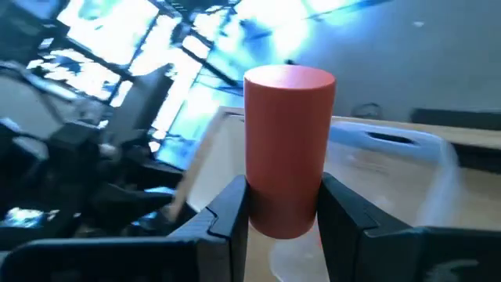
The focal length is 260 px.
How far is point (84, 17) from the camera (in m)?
2.906
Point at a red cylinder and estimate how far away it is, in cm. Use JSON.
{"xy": [289, 149], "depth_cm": 8.0}
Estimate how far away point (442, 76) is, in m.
1.245
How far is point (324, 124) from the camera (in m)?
0.081
